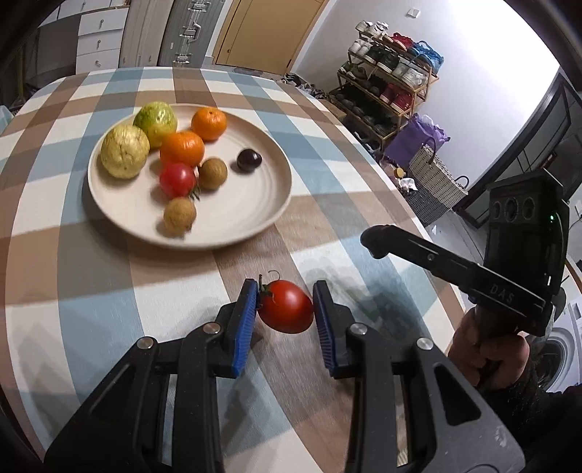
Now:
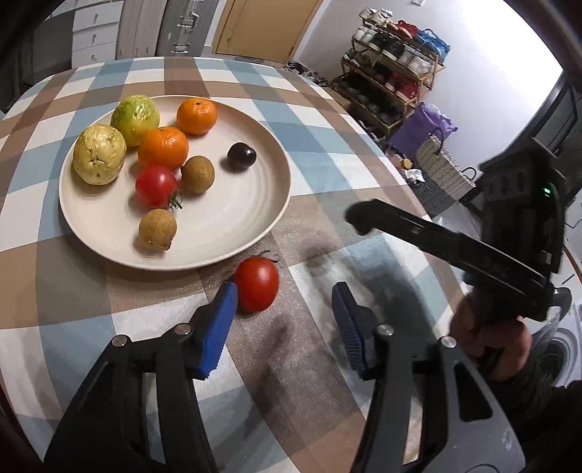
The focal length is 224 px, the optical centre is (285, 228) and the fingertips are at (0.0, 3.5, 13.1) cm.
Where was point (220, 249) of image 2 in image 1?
[232, 235]
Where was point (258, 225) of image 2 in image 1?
[264, 217]
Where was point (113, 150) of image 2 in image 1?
[140, 147]
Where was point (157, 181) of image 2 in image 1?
[179, 176]
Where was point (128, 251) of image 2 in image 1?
[152, 233]
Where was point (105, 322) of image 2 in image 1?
[127, 297]
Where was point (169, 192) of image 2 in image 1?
[190, 185]
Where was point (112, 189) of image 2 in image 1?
[135, 182]
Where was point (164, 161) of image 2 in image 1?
[185, 160]
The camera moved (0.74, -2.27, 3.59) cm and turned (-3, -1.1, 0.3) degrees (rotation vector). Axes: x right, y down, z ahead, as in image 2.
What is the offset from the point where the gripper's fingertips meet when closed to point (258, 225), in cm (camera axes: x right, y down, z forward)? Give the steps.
Same point in image 1: (264, 217)
Lens distortion: small
Without the rotation = (264, 217) rotated by (3, 1.1, -0.3) degrees = (268, 205)
Disparity in y = 205 - 225 = -20 px
Pixels from centre = 205 - 228 = -23 px
Depth = (focal length · move down - pixels from centre · move ahead) / disparity = (224 · (-2.27) - (-23) · 3.59) / (-20) = (-508.48 - (-82.57)) / (-20) = -425.91 / (-20) = 21.3 cm
Right of the camera = (x - centre x) · depth / focal length = (258 - 285) · 21.3 / 224 = -2.6 cm
Down from the camera = (y - centre y) · depth / focal length = (225 - 228) · 21.3 / 224 = -0.3 cm
From the fingertips = (right, down, depth) - fingertips = (-2.6, -0.3, 21.3) - (0.0, 3.5, 13.1) = (-2.6, -3.8, 8.2) cm
Between the fingers? no
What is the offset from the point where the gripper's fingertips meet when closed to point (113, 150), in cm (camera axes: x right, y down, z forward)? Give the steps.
Same point in image 1: (140, 147)
Lens distortion: too large to triangulate
Depth by eye ≈ 14.8 cm
Right of the camera ≈ -15.5 cm
Down from the camera ≈ -7.0 cm
From the fingertips = (right, down, depth) - fingertips = (-15.5, -7.0, 14.8) - (0.0, 3.5, 13.1) = (-15.5, -10.5, 1.7) cm
Between the fingers? no
